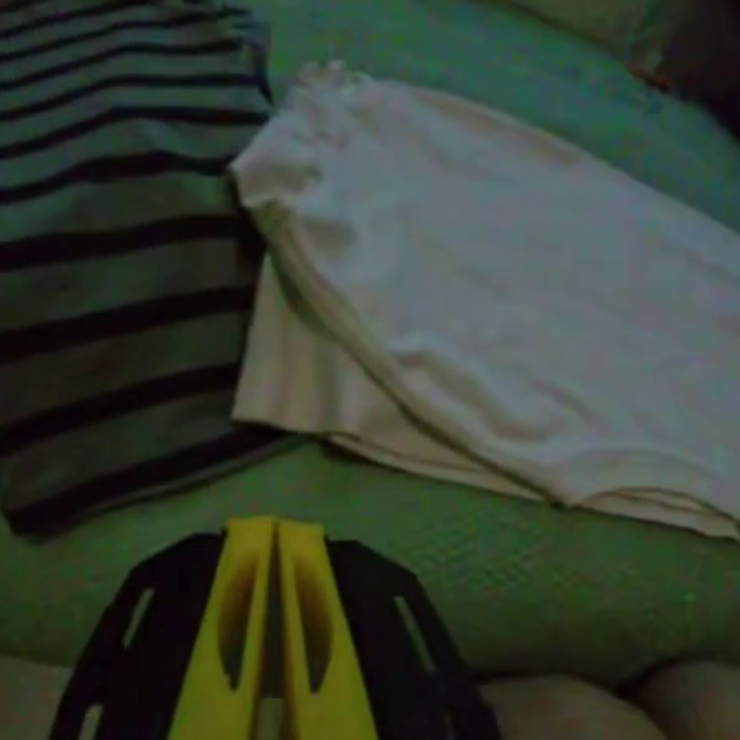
**depth check: point 145,451 vs point 335,336, which is farther**
point 335,336

**Checking: how far is point 188,423 from point 145,451? In centimeters, please. Just the number.**
3.0

**distance point 677,406 and point 188,356
In centimeters, please. Just the number.**
38.7

**Tell me the distance from the viewpoint to point 506,483. In centimeters, please. Just the number.**
28.8

